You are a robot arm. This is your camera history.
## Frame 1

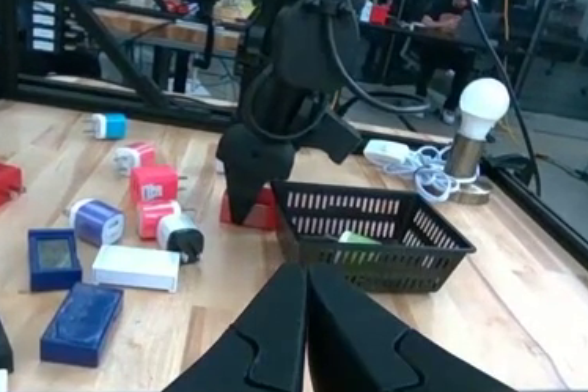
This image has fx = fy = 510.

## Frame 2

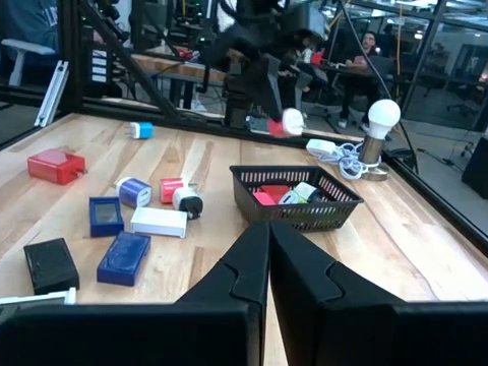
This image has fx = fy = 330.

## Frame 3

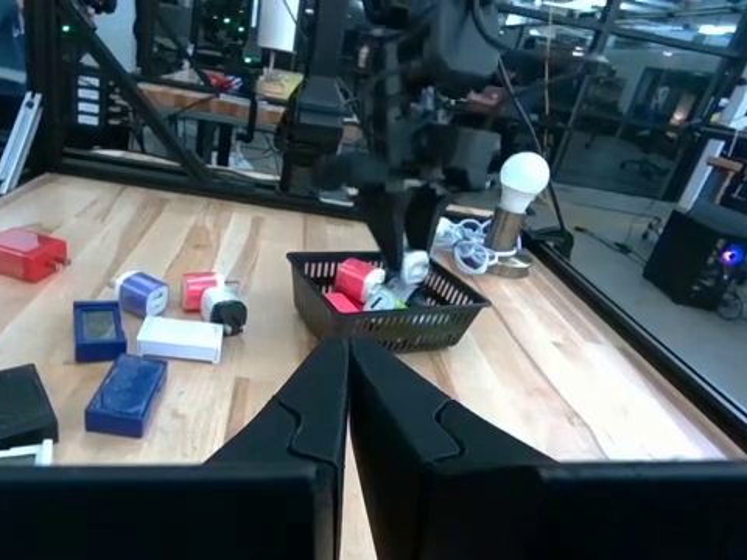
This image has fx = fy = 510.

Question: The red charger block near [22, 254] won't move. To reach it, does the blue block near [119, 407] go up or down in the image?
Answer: up

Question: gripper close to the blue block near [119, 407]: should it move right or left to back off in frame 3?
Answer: right

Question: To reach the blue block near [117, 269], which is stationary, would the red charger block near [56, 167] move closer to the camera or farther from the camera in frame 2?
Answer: closer

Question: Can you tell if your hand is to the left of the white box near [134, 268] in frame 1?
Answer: no

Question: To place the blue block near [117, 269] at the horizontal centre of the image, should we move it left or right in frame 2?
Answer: right

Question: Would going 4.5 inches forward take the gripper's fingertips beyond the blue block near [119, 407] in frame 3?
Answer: no

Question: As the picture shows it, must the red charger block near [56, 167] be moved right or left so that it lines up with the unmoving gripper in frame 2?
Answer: right

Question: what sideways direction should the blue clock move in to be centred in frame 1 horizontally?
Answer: right

